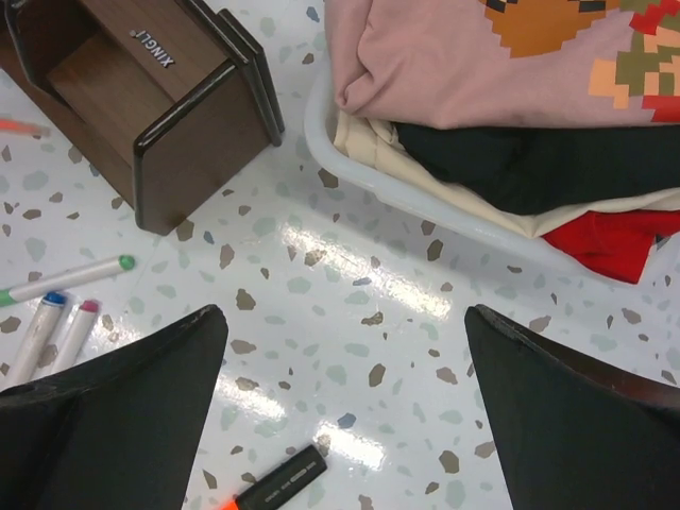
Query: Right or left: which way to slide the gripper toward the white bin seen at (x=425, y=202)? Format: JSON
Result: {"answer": "right"}
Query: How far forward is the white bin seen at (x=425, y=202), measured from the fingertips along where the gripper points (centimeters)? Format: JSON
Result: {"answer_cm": 11.3}
